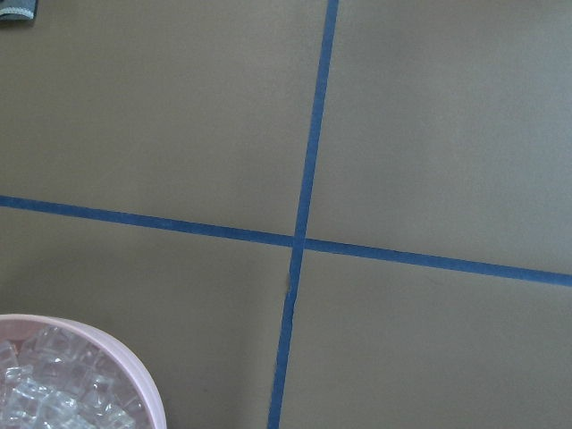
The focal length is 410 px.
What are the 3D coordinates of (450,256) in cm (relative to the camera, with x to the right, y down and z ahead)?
(14.6, 3.8, 36.9)

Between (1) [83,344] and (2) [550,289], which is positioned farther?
(2) [550,289]

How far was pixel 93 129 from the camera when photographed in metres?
0.386

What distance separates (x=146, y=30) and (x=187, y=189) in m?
0.159

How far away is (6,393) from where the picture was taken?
31.2 centimetres

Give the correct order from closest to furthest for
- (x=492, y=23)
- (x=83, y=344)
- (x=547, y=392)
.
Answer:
(x=83, y=344), (x=547, y=392), (x=492, y=23)

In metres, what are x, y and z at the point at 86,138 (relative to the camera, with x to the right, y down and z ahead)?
(-0.187, -0.070, 0.385)

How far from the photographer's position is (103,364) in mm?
313

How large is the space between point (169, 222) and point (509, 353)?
323 mm

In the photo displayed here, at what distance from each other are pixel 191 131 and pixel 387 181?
186mm

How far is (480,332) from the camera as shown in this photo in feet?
1.190

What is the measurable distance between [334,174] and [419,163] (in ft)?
0.257

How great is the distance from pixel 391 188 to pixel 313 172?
7.3 cm

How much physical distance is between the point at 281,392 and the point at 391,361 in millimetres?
99

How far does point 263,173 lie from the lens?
0.379m

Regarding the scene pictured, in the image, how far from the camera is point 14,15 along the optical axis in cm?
38.8

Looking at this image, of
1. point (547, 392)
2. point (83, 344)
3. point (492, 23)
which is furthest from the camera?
point (492, 23)

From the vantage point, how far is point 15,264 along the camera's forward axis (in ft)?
1.227

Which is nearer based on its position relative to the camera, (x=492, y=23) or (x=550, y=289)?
(x=550, y=289)

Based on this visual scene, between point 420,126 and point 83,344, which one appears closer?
point 83,344

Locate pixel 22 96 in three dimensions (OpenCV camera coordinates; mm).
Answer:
(-250, -111, 390)

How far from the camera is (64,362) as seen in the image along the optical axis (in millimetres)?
309

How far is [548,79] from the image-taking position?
38.4 centimetres
